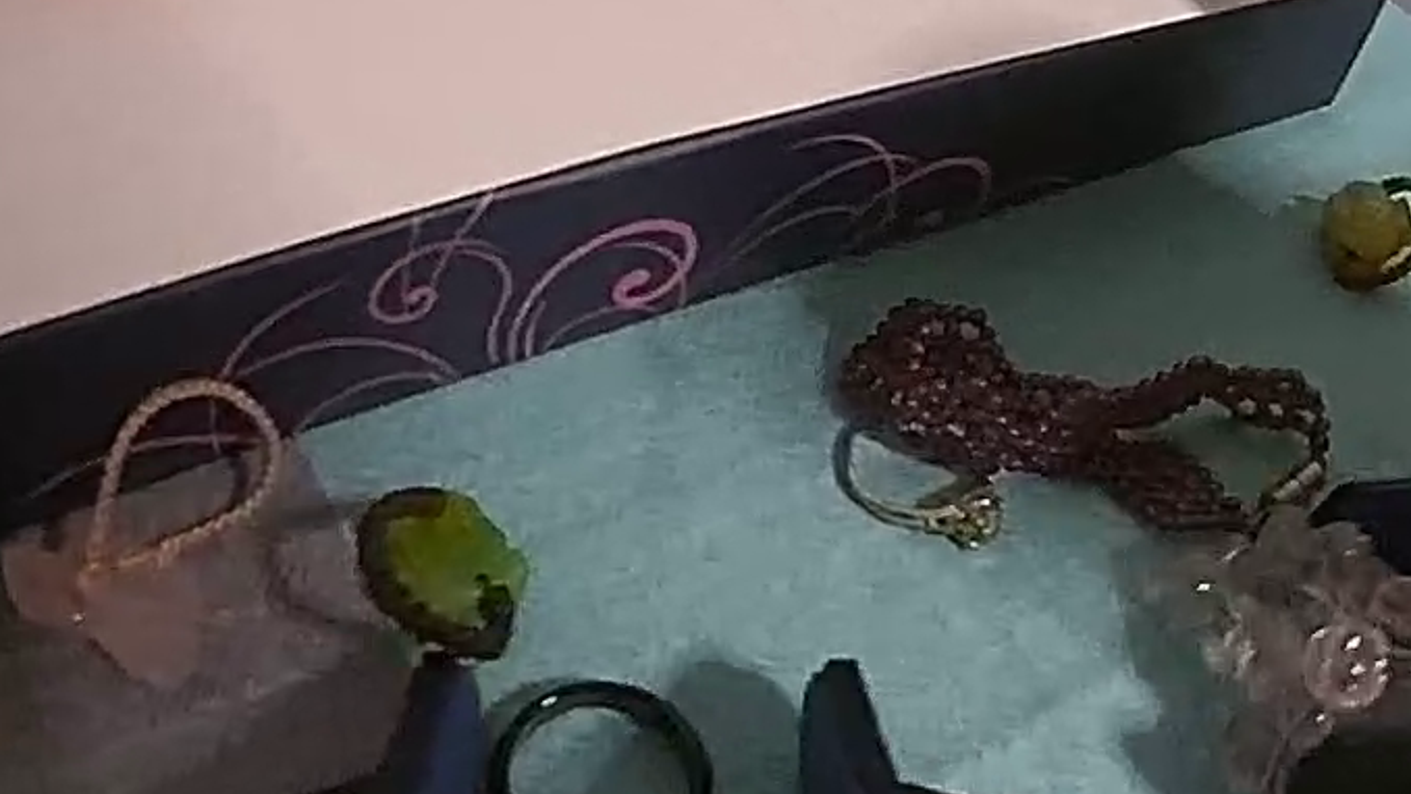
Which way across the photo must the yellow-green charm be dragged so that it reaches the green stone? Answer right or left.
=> Left.
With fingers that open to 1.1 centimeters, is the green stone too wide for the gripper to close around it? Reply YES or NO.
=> YES.
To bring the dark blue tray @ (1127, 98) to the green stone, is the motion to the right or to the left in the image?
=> Left.
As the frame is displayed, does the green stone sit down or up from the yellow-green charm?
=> Down.
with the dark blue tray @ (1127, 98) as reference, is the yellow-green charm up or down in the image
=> Down.
